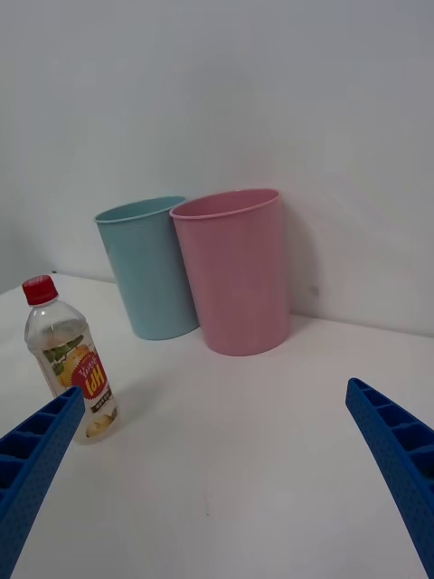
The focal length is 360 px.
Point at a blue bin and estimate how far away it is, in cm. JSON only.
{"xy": [150, 269], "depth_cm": 58.0}
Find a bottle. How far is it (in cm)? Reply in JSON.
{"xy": [71, 373], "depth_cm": 39.9}
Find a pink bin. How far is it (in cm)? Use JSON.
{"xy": [233, 270], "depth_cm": 49.1}
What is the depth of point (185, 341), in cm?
62.0
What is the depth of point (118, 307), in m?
0.804
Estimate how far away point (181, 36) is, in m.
0.545
